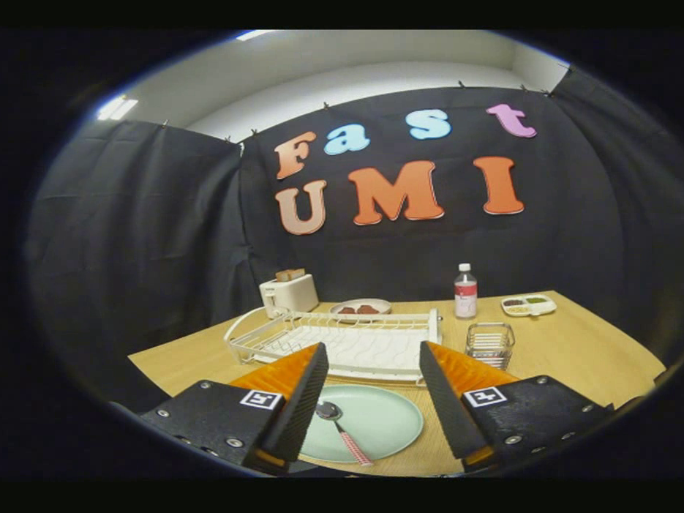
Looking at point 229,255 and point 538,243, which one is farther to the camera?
point 229,255

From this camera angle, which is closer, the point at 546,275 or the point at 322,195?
the point at 546,275

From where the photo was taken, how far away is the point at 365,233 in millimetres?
979

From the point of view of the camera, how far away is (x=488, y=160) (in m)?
0.730

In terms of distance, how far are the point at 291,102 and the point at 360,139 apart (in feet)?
2.636

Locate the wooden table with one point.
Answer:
[571,356]

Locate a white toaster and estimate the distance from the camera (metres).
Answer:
(288, 291), 0.705 metres

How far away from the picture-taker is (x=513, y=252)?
0.707 metres

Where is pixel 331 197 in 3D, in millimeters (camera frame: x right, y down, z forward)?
(-50, -306, 1052)

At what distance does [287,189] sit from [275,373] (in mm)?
1198

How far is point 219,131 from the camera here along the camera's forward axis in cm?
164.1

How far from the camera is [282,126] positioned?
47.35 inches

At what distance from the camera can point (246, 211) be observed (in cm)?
132.3

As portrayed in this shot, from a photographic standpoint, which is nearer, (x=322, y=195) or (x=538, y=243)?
(x=538, y=243)

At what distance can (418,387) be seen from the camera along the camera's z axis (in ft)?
1.044

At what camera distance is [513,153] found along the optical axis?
0.677m

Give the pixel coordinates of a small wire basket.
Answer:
(489, 345)

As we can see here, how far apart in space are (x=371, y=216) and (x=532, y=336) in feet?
2.519

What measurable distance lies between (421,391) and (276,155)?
4.488 feet

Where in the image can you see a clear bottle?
(465, 291)

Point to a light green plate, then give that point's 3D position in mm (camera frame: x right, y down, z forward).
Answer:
(382, 421), at (47, 253, 243)

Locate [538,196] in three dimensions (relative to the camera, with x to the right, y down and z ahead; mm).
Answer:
(723, -270, 649)

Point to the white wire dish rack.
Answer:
[337, 342]
